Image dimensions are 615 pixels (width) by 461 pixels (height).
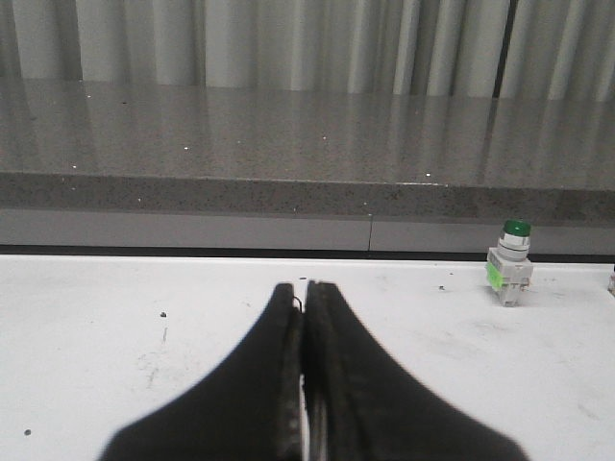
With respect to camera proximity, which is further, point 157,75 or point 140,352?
point 157,75

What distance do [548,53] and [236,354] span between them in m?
1.23

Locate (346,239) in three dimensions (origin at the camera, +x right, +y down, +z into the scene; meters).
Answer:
(0.044, 0.035, 0.547)

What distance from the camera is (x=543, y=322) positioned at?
0.45 metres

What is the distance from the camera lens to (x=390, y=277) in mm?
512

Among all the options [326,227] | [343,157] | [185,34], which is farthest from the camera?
[185,34]

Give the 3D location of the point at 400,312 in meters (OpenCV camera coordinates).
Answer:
(0.088, 0.099, 0.453)

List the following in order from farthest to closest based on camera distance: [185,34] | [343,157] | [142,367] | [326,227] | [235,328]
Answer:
[185,34] > [343,157] > [326,227] > [235,328] > [142,367]

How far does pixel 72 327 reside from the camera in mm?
411

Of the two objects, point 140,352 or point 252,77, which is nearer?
point 140,352

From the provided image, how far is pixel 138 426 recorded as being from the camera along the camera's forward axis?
5.9 cm

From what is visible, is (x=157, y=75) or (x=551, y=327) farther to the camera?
(x=157, y=75)

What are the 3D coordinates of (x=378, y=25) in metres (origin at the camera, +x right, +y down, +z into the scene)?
(0.157, -0.413, 1.064)

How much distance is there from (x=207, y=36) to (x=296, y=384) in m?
1.09

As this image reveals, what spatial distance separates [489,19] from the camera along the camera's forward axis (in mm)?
1054

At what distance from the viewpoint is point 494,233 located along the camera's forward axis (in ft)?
1.79

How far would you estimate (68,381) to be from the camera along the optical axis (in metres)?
0.35

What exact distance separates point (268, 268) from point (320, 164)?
13.8 centimetres

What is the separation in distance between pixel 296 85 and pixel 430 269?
2.234 ft

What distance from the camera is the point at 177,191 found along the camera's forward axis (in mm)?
506

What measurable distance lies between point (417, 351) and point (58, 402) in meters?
0.28

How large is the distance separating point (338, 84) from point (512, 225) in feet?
2.45

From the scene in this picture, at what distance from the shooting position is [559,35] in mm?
1076
